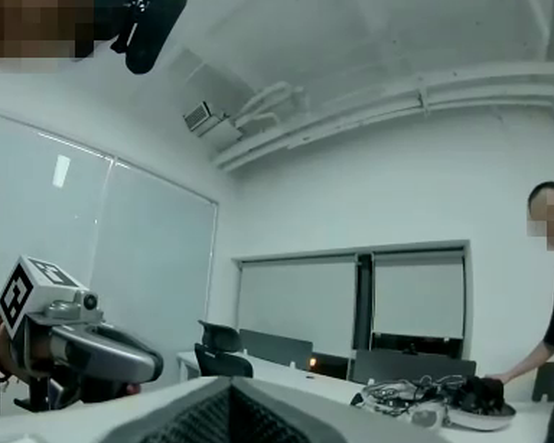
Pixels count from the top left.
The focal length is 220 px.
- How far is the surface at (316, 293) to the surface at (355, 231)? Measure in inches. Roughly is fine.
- 26in
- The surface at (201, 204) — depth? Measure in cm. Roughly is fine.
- 225cm
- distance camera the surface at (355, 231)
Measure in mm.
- 1828mm
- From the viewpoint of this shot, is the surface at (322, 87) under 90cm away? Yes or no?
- No
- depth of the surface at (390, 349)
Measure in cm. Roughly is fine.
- 149cm
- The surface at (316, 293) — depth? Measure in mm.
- 1934mm
